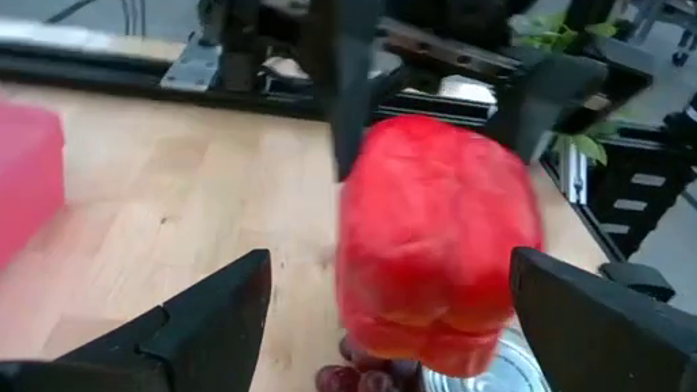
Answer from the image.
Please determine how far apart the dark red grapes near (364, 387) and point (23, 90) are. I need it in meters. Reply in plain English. The 3D distance between the dark red grapes near (364, 387) and point (23, 90) comes to 0.463 m.
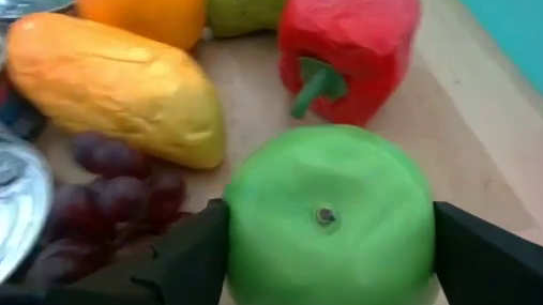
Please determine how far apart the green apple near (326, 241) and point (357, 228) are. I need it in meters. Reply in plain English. The 3D distance between the green apple near (326, 241) and point (357, 228) comes to 0.009 m.
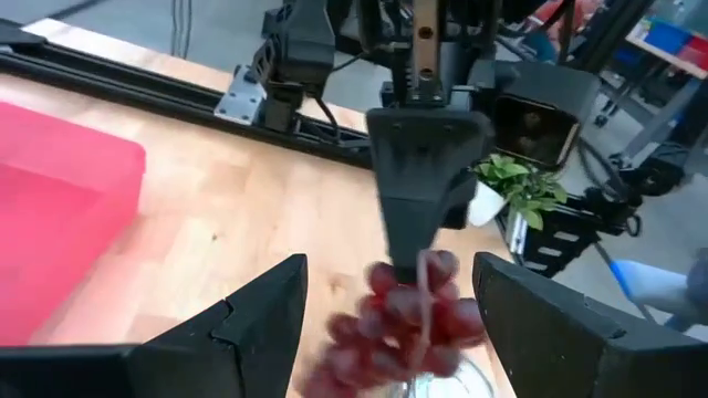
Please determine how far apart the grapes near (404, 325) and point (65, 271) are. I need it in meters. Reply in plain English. The 3D distance between the grapes near (404, 325) and point (65, 271) comes to 0.257 m.
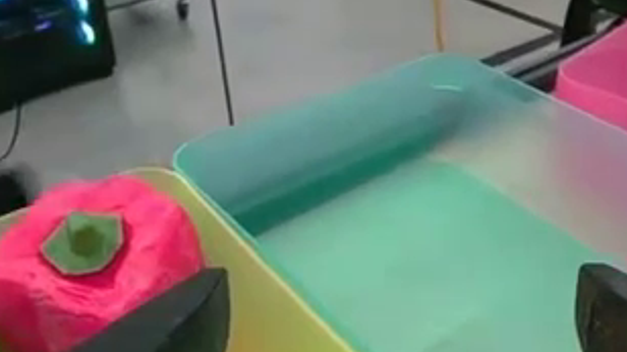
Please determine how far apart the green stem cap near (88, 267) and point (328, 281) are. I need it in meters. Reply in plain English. The 3D distance between the green stem cap near (88, 267) and point (328, 281) comes to 0.128 m.
